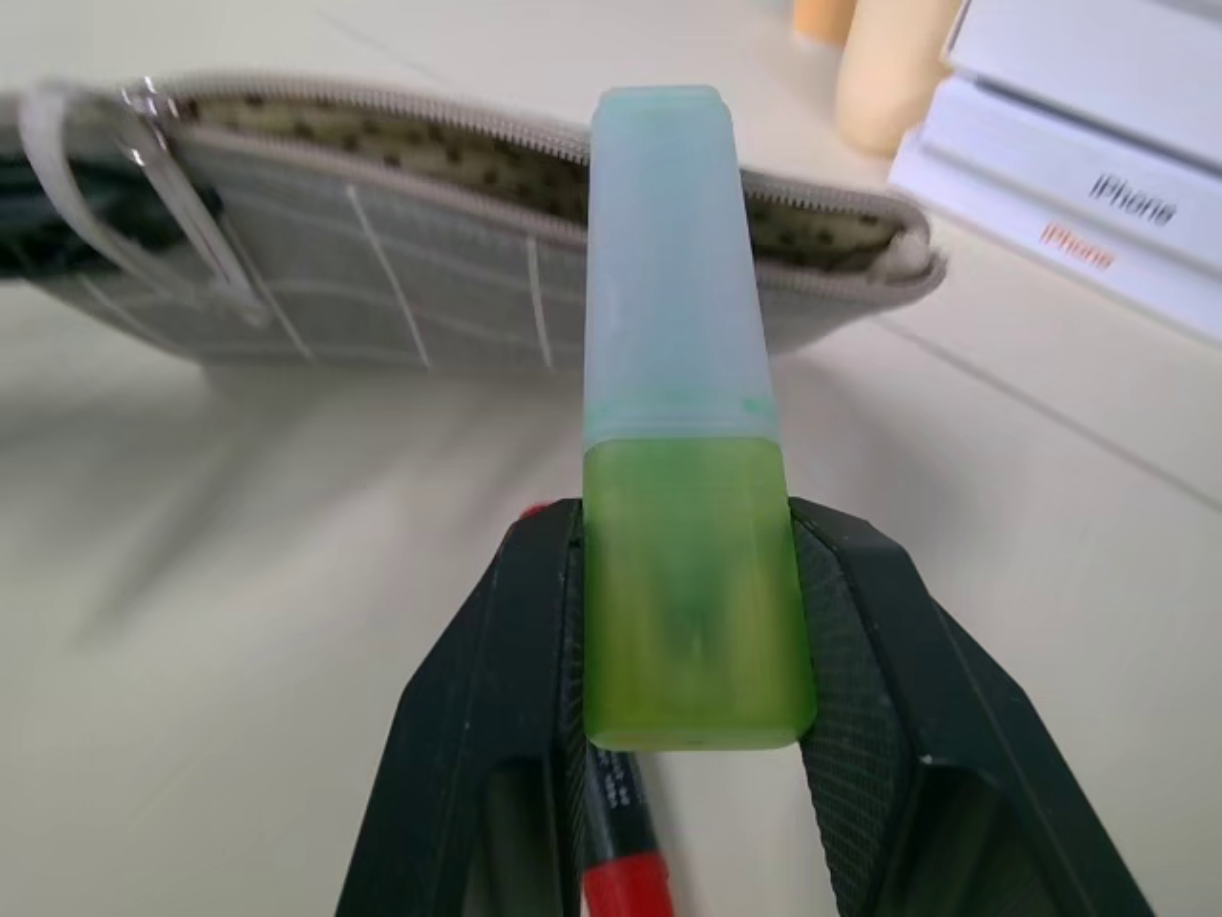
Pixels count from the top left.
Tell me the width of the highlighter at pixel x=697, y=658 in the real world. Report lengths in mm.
Best guess: 24 millimeters.
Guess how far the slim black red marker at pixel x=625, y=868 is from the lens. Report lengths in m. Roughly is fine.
Looks like 0.16 meters.
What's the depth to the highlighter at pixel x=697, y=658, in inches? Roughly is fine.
Somewhere near 3 inches.
